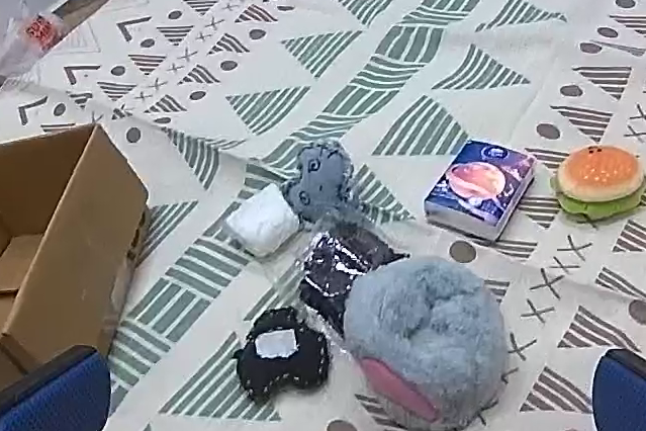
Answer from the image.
Operator: Would light from a torch held at the fluffy grey-blue plush at x=429, y=324 have to travel right or left across the picture to reach the white soft pack at x=264, y=220?
(A) right
(B) left
Robot: (B)
Operator: If the burger toy at x=601, y=179 and the small blue packet at x=479, y=189 are sorted by x with reverse=False, which ends up last, the small blue packet at x=479, y=189 or the burger toy at x=601, y=179?
(A) the burger toy
(B) the small blue packet
Robot: (A)
Operator: Going left to right through the image, is the white soft pack at x=264, y=220 the first of the small blue packet at x=479, y=189 and the white soft pack at x=264, y=220 you would count?
(A) yes
(B) no
Robot: (A)
Operator: If the two objects switched spots, which would shift right in the camera's view, the burger toy at x=601, y=179 or the small black plush at x=282, y=354?
(A) the small black plush
(B) the burger toy
Robot: (A)
Operator: Once the picture is rotated 180 degrees, which would have the smaller top-origin y pixel value, the fluffy grey-blue plush at x=429, y=324 or the white soft pack at x=264, y=220?
(A) the fluffy grey-blue plush
(B) the white soft pack
Robot: (A)
Operator: A curtain drawn sideways across the camera's view hides the small black plush at x=282, y=354 sooner than the fluffy grey-blue plush at x=429, y=324. Was it drawn from the right or left?
(A) right
(B) left
Robot: (B)
